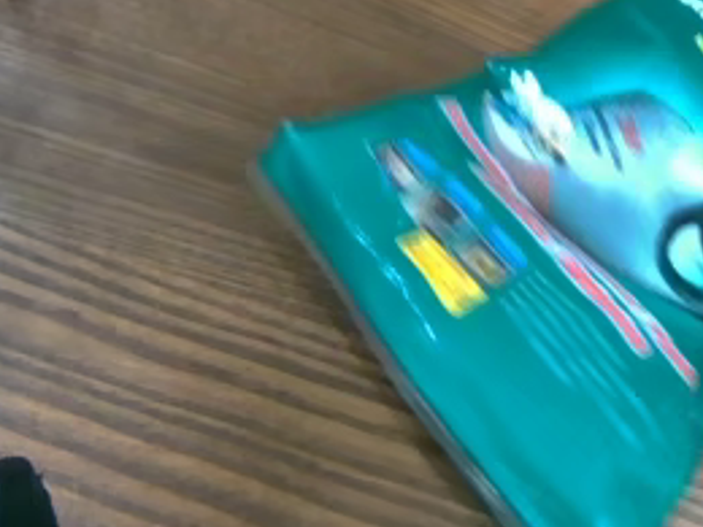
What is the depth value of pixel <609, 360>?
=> Approximately 232mm.
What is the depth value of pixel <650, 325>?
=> Approximately 241mm.
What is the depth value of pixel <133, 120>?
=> Approximately 255mm.
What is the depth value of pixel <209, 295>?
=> Approximately 239mm.
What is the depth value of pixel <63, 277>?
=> Approximately 232mm.
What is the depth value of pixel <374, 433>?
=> Approximately 236mm.
